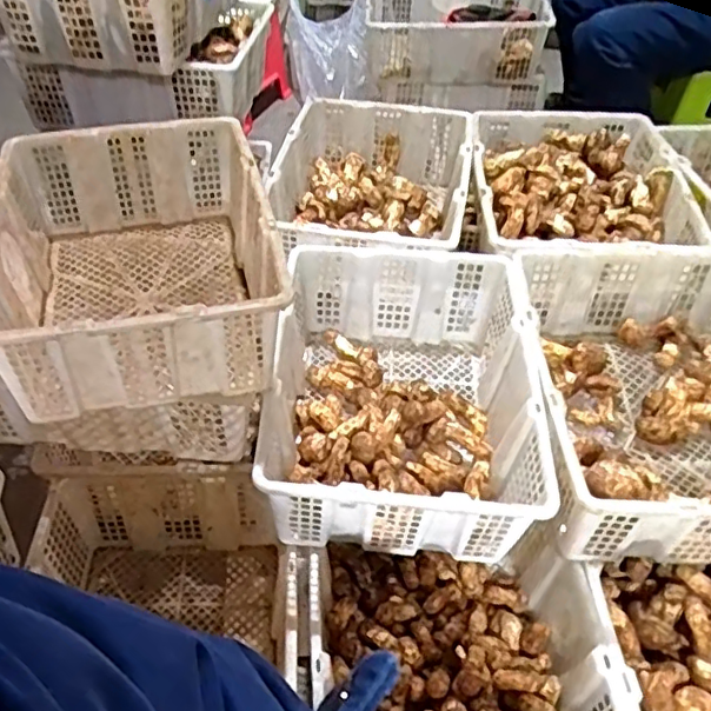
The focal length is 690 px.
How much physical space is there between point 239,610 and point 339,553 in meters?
0.174

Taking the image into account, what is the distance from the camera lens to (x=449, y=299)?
1.167 metres

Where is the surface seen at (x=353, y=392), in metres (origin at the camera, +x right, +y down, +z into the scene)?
(-0.004, 0.058, 1.069)

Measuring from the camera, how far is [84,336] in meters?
0.720

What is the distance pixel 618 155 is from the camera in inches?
57.31

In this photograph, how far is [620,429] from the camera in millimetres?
1084

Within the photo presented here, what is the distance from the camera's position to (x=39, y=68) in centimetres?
126.3

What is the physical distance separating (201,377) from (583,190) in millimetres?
896

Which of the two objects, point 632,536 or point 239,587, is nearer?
point 632,536

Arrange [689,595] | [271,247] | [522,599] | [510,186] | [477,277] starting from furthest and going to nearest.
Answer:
[510,186]
[477,277]
[522,599]
[689,595]
[271,247]

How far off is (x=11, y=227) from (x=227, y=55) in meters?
0.602

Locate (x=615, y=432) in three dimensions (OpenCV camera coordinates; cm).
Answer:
(38.9, 11.7, 107.1)

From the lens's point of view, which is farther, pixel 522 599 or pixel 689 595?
pixel 522 599

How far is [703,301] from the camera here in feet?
3.911

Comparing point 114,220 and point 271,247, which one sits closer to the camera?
point 271,247

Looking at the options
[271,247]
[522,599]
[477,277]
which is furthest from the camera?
[477,277]

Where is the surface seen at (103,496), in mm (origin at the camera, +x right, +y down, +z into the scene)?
(-382, 213, 1006)

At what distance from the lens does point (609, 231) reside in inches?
51.69

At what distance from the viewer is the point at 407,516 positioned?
834 mm

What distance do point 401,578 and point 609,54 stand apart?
1.355 meters

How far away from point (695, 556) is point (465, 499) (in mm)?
333

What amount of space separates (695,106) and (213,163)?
140.0cm

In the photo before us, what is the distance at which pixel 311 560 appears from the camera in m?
0.897
